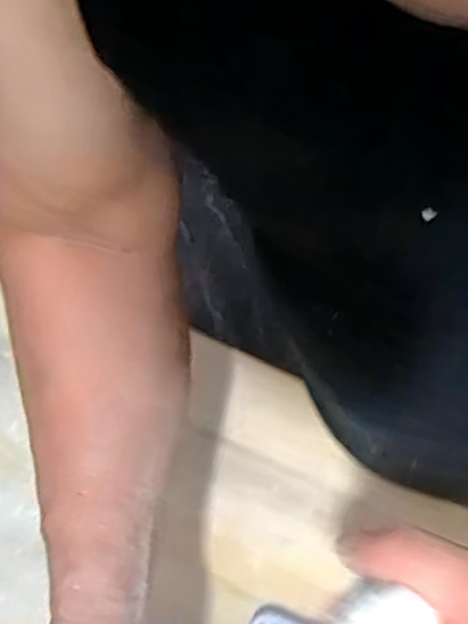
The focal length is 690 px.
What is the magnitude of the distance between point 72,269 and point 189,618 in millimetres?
263

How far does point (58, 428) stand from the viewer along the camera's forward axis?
0.349 meters

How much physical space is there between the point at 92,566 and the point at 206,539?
0.188 meters

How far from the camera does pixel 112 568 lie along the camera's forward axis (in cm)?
32.2

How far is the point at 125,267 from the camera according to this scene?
1.204 feet

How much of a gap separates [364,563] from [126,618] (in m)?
0.150

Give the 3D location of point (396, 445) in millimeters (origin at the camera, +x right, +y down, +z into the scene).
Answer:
(85, 70, 351)

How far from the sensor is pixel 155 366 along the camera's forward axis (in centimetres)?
37.2

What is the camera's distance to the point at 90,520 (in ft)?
1.084

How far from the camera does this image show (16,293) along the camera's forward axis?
37.7cm

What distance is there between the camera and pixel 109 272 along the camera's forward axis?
14.31 inches

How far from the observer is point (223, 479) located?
511 mm

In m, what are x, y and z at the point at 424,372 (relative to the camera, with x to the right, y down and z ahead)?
(0.081, 0.026, 0.289)

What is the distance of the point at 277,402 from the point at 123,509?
209mm

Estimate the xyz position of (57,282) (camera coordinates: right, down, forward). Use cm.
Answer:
(-8.4, -1.1, 35.9)

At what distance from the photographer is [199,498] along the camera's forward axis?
504 millimetres

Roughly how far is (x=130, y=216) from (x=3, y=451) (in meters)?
0.307
